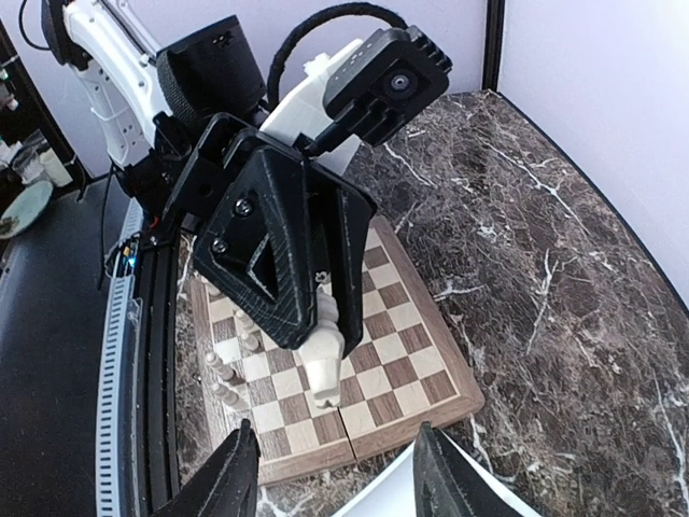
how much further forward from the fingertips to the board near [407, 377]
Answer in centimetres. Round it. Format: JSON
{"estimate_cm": 22}
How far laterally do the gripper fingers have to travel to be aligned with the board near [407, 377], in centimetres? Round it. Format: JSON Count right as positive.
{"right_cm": 7}
